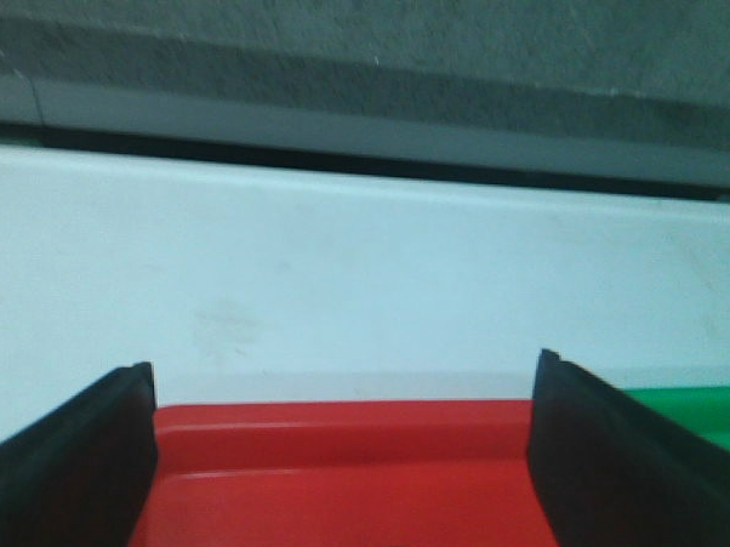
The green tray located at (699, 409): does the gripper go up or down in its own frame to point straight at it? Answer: Down
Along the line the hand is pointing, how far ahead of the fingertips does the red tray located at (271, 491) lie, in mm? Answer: About 142 mm
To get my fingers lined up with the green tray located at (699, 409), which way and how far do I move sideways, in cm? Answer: 22.3 cm to the right
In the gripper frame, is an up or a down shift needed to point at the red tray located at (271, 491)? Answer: Down
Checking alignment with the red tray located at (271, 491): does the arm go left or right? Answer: Left
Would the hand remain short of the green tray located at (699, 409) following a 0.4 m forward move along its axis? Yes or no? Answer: No
